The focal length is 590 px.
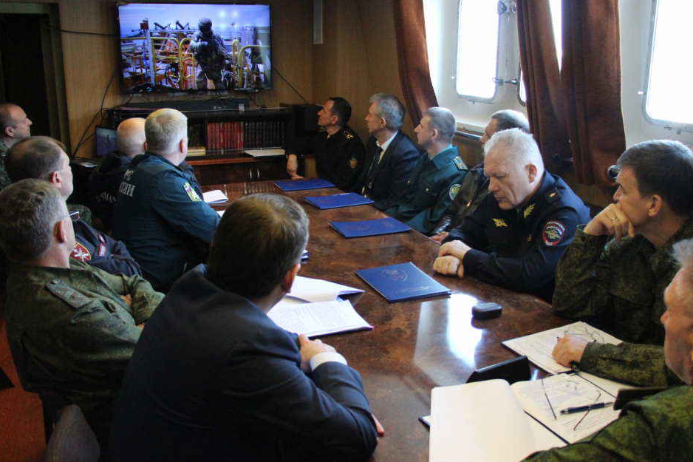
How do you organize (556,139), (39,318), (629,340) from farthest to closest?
1. (556,139)
2. (629,340)
3. (39,318)

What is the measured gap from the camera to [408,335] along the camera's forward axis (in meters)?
1.83

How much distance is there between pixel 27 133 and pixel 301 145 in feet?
7.27

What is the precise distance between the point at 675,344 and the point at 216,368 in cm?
90

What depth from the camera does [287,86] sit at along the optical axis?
6.10 m

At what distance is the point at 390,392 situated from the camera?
1.53 metres

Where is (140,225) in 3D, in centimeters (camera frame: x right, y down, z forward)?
(-96, -2, 277)

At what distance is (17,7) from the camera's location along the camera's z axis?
16.9 ft

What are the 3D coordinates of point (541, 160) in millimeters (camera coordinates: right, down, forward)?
(837, -301, 2523)

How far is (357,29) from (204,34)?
143 cm

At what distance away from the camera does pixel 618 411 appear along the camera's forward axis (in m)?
1.40

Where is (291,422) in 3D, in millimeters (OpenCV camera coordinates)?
(-114, 399, 1231)

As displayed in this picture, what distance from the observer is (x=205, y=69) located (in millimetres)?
5611

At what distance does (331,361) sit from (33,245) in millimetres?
896

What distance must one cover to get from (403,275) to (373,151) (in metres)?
2.48

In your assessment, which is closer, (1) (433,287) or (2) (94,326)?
(2) (94,326)

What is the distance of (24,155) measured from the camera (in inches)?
93.9

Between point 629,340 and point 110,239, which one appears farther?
point 110,239

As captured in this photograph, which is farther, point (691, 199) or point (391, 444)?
point (691, 199)

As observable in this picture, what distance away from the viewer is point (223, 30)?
5590mm

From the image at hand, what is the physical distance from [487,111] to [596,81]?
168 cm

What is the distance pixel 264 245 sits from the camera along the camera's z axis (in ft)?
4.19

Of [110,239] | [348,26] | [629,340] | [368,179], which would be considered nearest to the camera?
[629,340]
